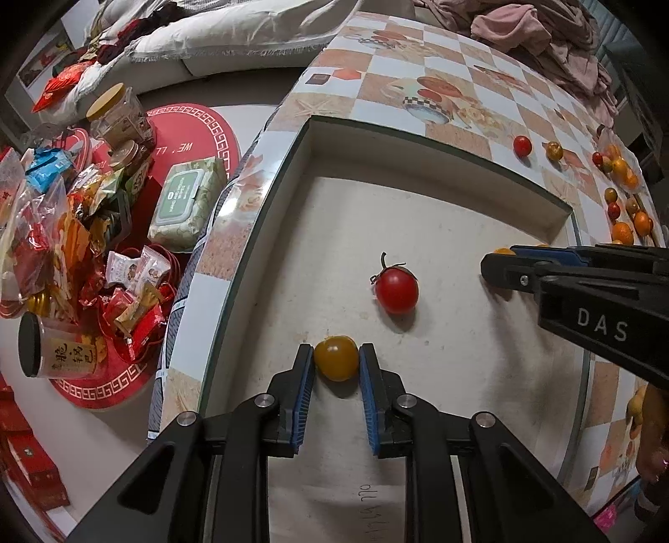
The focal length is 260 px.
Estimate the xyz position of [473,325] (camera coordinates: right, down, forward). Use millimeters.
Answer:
(81, 24, 136)

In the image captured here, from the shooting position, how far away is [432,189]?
163 mm

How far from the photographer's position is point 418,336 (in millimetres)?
134

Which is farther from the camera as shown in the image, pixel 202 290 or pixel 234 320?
pixel 202 290

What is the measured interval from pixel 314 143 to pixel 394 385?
15.5 cm

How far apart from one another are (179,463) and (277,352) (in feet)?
0.285

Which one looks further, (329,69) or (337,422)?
(329,69)

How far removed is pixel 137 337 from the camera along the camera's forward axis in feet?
0.903

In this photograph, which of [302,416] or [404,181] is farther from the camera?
[404,181]

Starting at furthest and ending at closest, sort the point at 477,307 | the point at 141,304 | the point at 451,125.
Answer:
the point at 141,304 > the point at 451,125 > the point at 477,307

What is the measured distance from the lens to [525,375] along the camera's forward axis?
0.419 ft

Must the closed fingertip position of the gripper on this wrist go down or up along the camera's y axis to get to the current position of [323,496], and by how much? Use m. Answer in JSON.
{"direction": "down", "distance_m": 0.080}

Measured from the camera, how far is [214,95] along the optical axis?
37.54 inches

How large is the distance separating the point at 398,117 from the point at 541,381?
0.239m

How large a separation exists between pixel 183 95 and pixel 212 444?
1.669 metres

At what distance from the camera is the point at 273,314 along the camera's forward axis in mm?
136

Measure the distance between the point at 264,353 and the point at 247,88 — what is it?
138.6 centimetres

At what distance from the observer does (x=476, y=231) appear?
0.155 meters

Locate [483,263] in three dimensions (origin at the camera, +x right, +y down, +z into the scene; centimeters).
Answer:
(8.7, -1.3, 13.6)

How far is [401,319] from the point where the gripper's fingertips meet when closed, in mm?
39

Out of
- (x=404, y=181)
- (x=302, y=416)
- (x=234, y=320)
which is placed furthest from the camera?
(x=404, y=181)

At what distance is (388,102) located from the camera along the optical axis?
0.637ft

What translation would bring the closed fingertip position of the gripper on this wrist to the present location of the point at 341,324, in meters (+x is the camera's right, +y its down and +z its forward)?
(0.002, -0.014, 0.005)

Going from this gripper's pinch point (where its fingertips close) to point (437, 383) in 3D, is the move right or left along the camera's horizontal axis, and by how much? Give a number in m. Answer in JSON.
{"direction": "right", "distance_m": 0.055}

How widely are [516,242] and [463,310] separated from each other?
0.076m

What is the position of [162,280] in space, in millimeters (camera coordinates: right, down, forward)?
(-241, -6, 296)

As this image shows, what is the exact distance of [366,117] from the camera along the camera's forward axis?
18.6 cm
